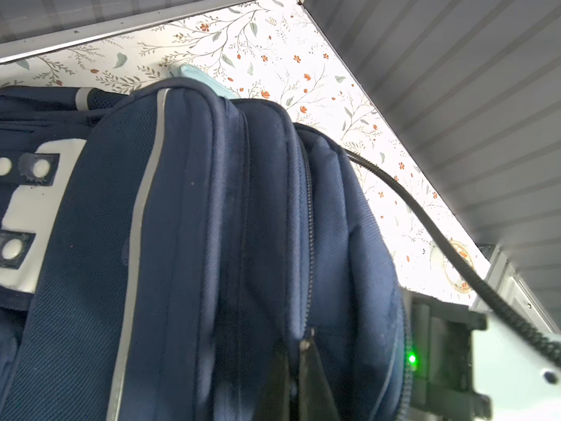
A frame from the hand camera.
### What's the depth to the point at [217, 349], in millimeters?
The point at [217, 349] sits about 100 millimeters away.

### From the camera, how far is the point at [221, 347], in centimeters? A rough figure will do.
Roughly 10 centimeters from the viewpoint.

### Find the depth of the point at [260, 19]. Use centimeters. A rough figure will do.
About 51 centimeters.

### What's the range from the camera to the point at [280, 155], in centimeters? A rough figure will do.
Roughly 11 centimeters from the viewpoint.

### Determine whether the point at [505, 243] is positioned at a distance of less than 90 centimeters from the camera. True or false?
true

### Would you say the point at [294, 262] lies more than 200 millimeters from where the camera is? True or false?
false

